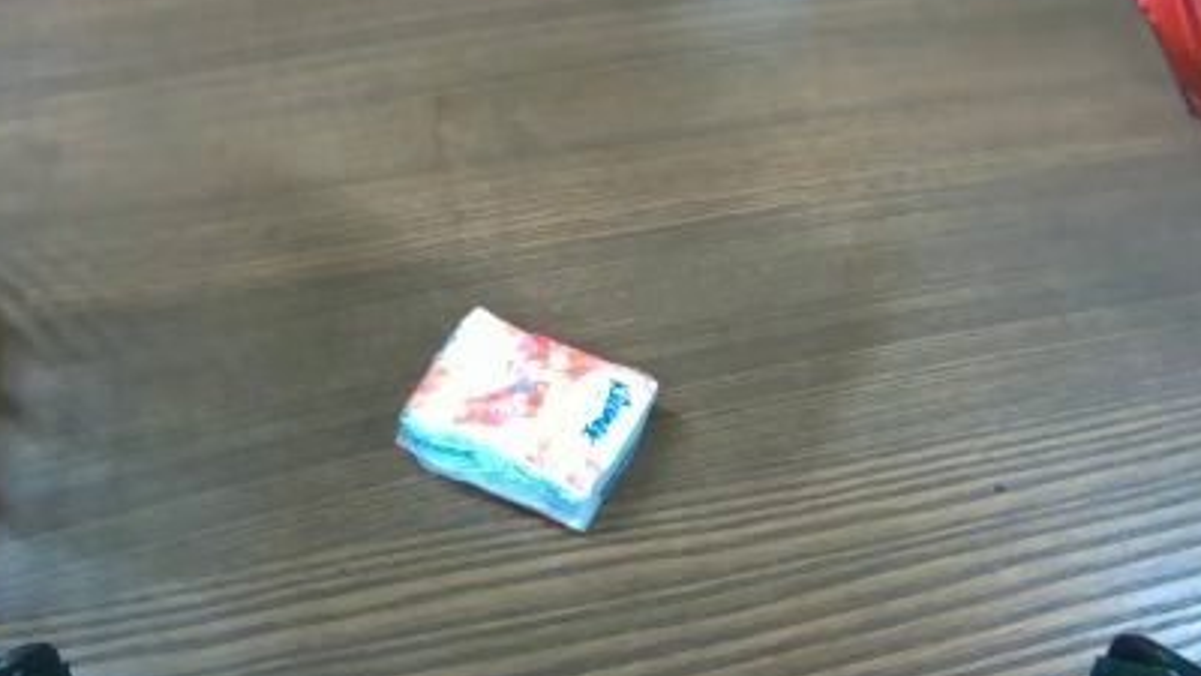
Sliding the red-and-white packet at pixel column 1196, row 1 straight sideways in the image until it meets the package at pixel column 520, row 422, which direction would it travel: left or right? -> Left.
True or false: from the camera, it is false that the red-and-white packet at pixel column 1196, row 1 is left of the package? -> True.
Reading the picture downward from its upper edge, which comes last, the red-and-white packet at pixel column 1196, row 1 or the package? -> The package.
